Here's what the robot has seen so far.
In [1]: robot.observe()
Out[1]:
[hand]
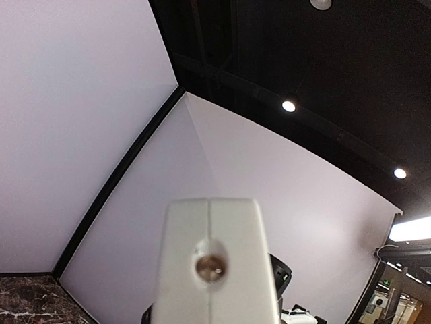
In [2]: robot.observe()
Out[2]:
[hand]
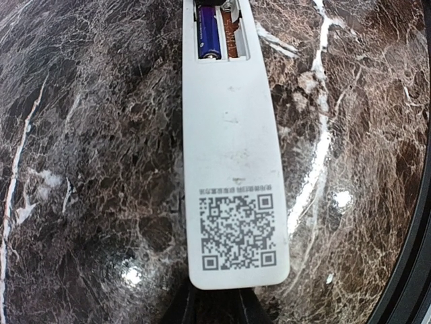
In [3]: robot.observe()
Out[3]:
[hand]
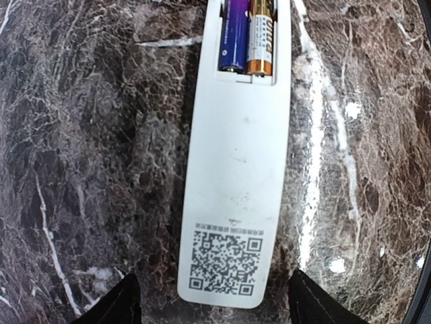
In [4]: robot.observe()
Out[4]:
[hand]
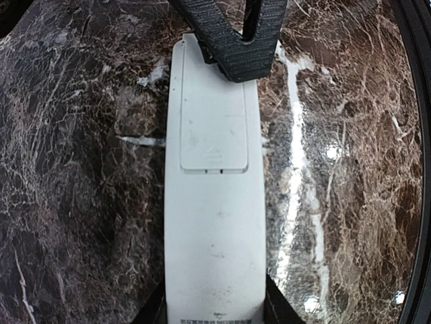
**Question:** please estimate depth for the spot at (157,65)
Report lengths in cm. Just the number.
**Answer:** 11.1

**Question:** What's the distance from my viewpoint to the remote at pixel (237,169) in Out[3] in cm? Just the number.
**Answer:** 8.0

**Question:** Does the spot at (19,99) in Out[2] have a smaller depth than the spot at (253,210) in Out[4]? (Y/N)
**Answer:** N.

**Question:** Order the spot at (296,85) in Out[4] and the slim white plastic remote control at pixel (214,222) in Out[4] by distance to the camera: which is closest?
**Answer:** slim white plastic remote control at pixel (214,222) in Out[4]

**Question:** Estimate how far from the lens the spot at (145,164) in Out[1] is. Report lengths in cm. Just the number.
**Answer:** 86.6

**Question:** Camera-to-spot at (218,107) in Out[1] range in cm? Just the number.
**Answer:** 91.0

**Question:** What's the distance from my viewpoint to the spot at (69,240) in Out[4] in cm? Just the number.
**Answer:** 9.8

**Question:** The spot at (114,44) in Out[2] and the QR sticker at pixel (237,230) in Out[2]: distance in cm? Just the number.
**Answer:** 12.4

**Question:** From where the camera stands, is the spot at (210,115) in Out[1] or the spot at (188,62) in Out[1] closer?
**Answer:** spot at (210,115) in Out[1]

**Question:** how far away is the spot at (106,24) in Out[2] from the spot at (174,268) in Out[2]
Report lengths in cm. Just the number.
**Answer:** 15.1

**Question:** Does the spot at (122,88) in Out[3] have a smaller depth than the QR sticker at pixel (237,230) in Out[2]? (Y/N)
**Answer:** N.

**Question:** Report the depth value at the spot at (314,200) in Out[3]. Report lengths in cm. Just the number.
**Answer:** 9.8

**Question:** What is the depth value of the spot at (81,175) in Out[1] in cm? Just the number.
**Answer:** 69.0

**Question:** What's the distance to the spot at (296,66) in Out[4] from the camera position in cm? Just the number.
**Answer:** 11.2

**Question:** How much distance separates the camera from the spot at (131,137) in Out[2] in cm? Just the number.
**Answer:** 10.9

